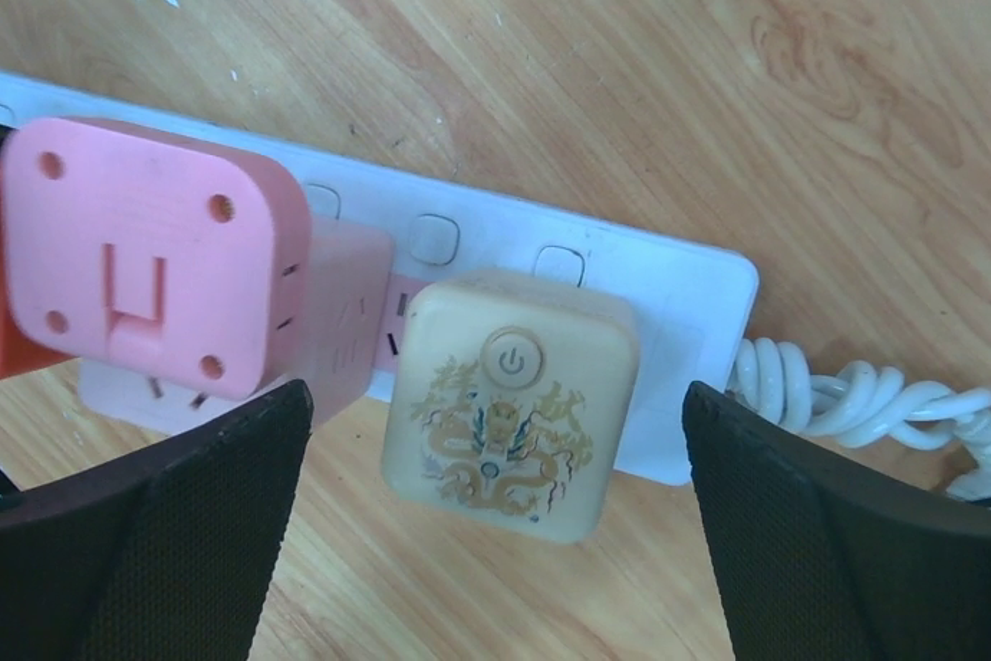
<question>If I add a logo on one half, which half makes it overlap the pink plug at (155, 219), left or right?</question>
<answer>Left</answer>
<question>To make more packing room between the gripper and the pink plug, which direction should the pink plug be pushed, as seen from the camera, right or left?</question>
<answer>Left</answer>
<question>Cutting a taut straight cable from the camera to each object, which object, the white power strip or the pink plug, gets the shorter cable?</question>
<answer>The pink plug</answer>
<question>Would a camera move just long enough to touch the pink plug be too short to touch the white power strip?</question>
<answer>Yes</answer>
